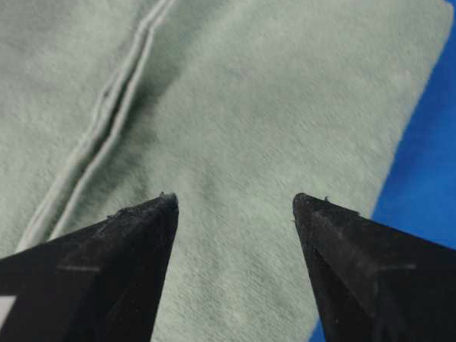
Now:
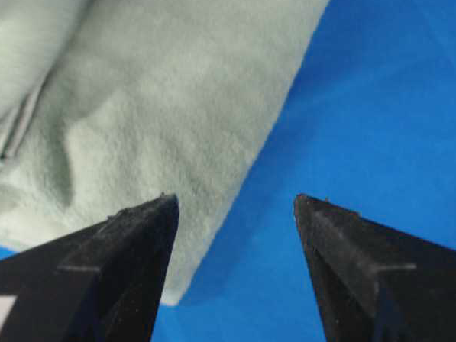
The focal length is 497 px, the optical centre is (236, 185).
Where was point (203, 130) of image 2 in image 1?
[290, 248]
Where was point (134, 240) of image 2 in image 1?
on the gripper
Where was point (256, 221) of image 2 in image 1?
hidden
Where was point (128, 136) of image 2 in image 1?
[209, 251]
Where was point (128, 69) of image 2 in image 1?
[207, 174]
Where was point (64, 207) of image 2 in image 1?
hidden
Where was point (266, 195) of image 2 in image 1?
hidden
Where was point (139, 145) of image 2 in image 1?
[221, 263]
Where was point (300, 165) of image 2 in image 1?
hidden
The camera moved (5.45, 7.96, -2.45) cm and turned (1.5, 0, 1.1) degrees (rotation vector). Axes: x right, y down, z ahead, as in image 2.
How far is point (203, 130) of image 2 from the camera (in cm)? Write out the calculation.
Same point in image 1: (290, 248)
Lens distortion: small
With the camera's turn undone = (290, 248) rotated by (-1.5, 0, -1.1) degrees = (292, 260)
Disparity in y = 260 - 130 = 130 px
Pixels from centre = 260 - 185 = 75 px
Depth = (focal length * move down - pixels from centre * move ahead) / disparity = (497 * 7.96 - 75 * (-2.45)) / 130 = (3956.12 - (-183.75)) / 130 = 4139.87 / 130 = 31.8 cm
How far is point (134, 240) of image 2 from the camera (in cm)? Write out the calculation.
Same point in image 1: it moves with the camera, so can't triangulate
Estimated depth ≈ 10.4 cm
